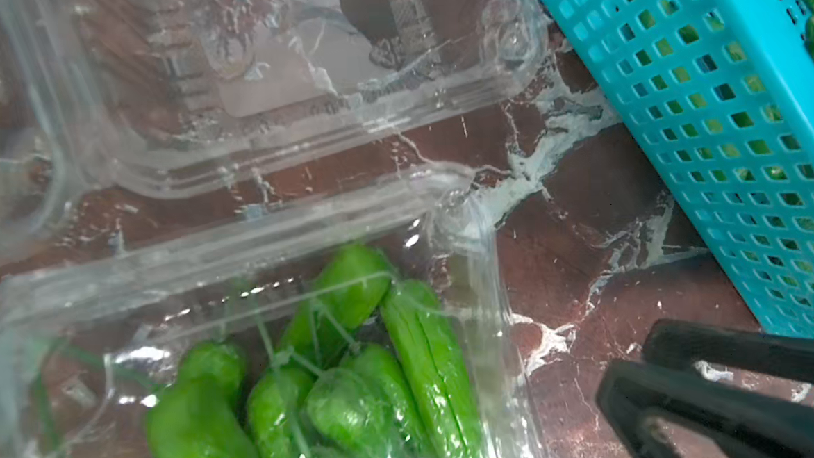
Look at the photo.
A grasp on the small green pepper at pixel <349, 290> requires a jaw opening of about 2.1 cm.
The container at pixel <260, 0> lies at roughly 18.1 cm from the camera.
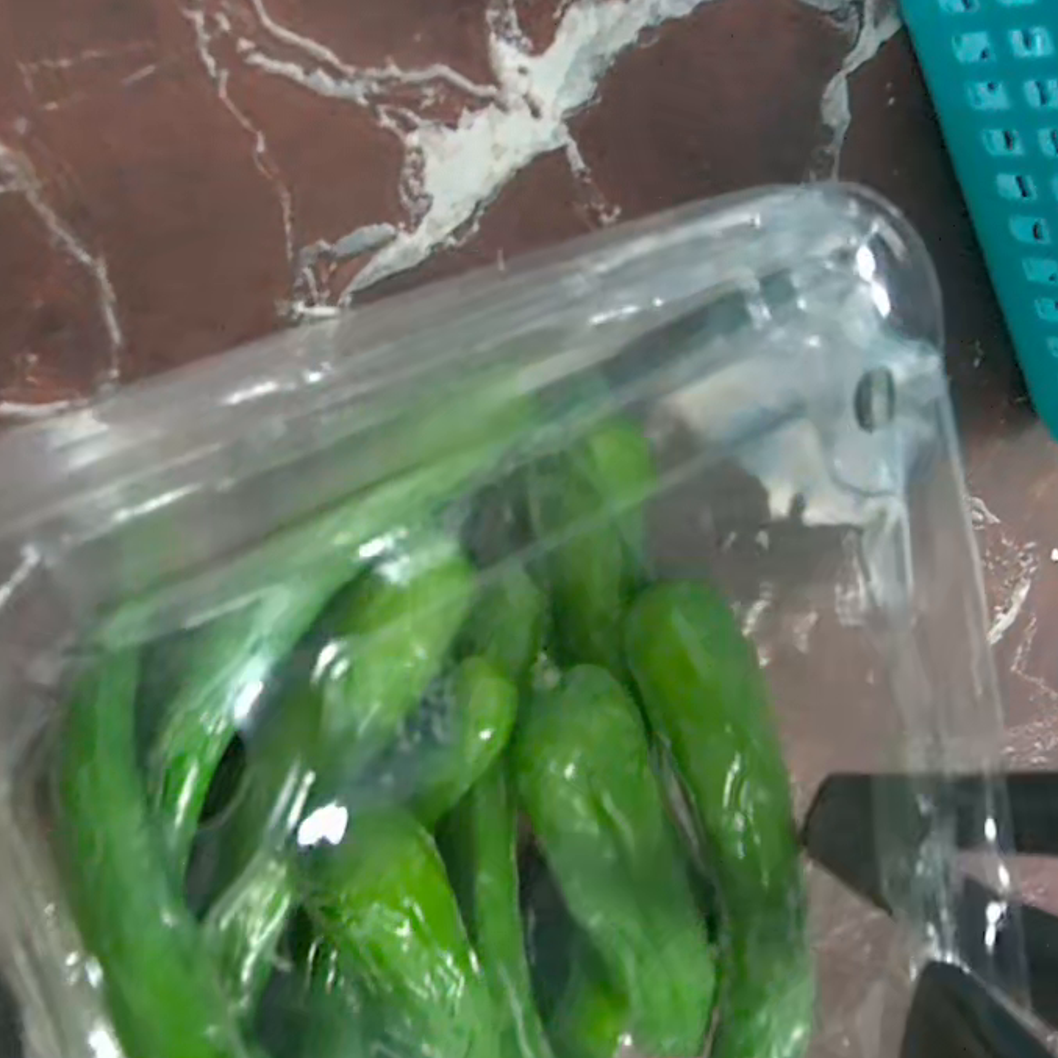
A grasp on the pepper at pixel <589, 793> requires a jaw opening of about 1.9 cm.
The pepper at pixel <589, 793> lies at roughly 14.4 cm from the camera.
